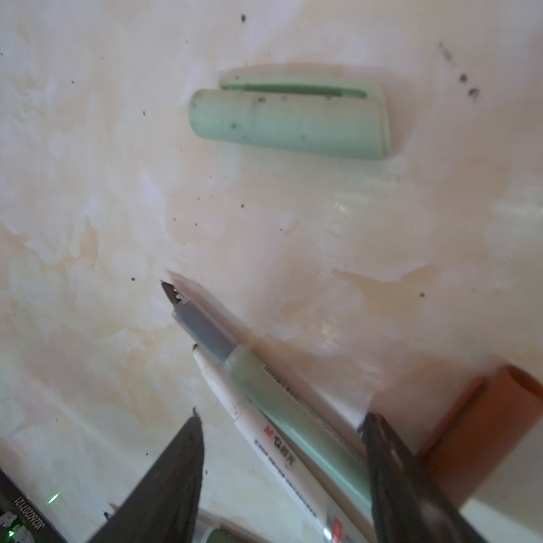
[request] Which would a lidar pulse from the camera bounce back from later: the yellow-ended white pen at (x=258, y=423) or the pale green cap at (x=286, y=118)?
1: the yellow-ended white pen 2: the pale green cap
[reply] 1: the yellow-ended white pen
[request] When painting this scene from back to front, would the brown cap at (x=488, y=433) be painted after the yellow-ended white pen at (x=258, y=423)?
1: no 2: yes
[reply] 2: yes
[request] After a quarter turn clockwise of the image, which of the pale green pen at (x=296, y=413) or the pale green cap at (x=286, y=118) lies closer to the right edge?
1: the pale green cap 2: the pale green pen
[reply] 1: the pale green cap
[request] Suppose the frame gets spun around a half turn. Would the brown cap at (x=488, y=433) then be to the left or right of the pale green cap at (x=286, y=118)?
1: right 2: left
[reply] 2: left
